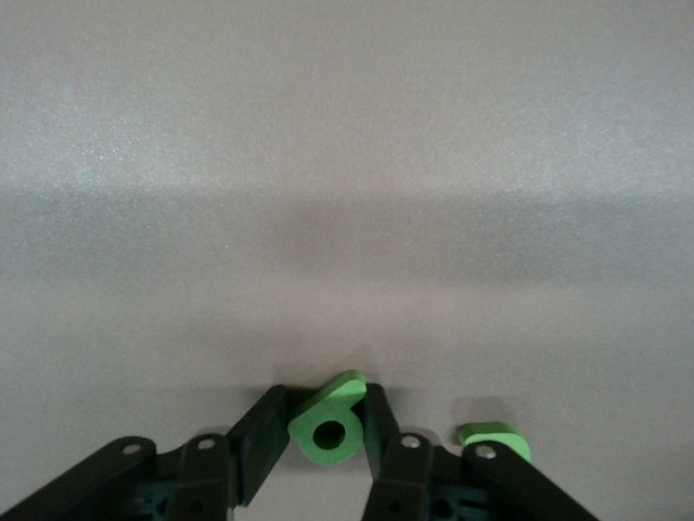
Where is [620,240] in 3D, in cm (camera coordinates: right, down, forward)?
(9.5, -0.9, 14.6)

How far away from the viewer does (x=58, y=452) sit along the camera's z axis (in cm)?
15.6

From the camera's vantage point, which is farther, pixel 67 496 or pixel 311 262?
pixel 311 262

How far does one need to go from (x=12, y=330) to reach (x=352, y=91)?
0.481 feet

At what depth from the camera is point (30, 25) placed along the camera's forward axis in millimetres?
134

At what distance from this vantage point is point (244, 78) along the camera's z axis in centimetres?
13.7

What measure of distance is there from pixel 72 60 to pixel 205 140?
0.049 m

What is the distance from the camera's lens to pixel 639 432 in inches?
6.19

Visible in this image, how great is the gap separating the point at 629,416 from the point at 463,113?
0.127 meters

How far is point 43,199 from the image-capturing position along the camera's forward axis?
14.2 centimetres

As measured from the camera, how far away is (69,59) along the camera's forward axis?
0.136 metres

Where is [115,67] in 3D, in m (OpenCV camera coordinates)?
(-0.077, -0.065, 0.136)

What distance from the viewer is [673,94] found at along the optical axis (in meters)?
0.139

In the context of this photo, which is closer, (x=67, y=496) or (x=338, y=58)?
(x=67, y=496)

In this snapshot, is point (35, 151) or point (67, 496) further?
point (35, 151)

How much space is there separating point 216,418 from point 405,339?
76mm

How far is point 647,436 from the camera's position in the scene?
0.517 ft

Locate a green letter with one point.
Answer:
(329, 423)
